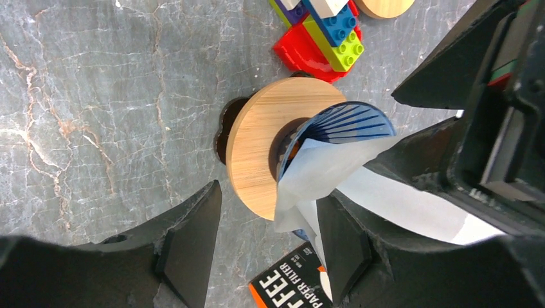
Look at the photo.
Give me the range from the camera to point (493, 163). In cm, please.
6.7 centimeters
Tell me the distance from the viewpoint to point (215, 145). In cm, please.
28.3 centimeters
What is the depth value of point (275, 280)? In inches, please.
13.8 inches
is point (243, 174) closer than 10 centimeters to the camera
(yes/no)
no
